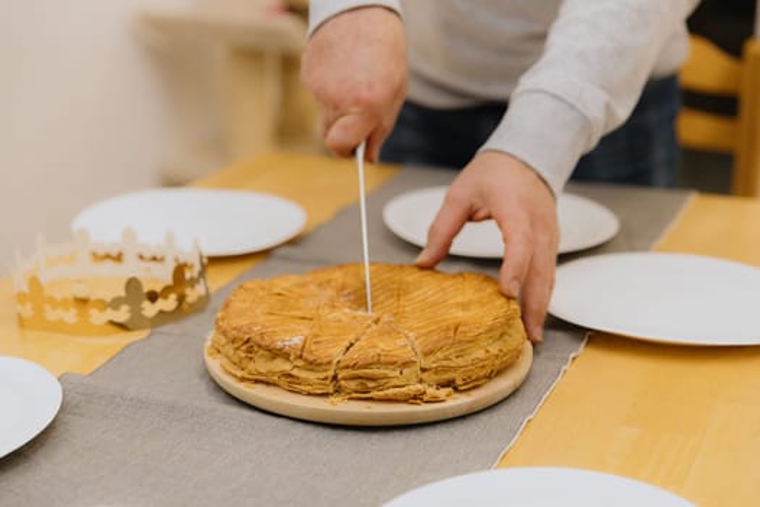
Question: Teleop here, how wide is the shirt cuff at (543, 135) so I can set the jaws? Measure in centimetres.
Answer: 8.5

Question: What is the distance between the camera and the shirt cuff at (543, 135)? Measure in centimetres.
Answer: 158.6

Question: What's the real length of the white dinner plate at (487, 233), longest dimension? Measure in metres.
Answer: 0.268

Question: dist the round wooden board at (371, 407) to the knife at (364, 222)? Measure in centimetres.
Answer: 25.3

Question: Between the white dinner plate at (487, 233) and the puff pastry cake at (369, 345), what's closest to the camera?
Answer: puff pastry cake

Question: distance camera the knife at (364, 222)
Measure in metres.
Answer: 1.554

